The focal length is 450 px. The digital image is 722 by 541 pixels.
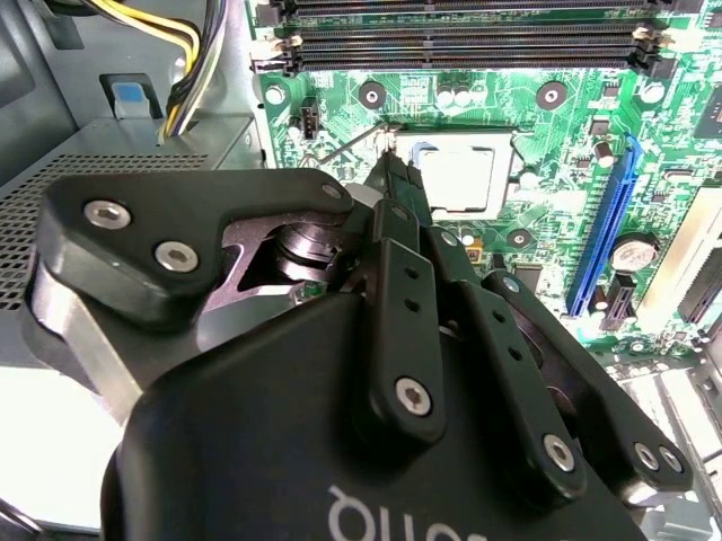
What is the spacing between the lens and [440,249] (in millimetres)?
129

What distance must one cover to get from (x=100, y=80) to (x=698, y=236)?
29.5cm

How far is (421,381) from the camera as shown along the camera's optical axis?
73mm

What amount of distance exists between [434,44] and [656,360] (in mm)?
239

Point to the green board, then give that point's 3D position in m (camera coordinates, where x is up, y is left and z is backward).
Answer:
[564, 135], at (0.059, -0.091, -0.196)

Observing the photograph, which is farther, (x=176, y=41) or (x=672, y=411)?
(x=672, y=411)

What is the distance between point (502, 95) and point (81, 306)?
0.177 m

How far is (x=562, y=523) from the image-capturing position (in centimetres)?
7.0

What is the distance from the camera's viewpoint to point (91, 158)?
0.195 m

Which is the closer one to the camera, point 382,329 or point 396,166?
point 382,329

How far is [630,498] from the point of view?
3.43 inches

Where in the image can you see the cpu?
[457, 179]

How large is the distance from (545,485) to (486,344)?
30 mm

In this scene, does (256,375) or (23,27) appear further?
(23,27)

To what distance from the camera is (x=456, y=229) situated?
0.772 ft

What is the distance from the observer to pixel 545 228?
230mm

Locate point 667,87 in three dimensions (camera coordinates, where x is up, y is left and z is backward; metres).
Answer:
(0.073, -0.124, -0.178)

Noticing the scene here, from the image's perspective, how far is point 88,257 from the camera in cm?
6.8

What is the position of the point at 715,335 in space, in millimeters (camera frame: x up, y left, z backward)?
(-39, -211, -261)
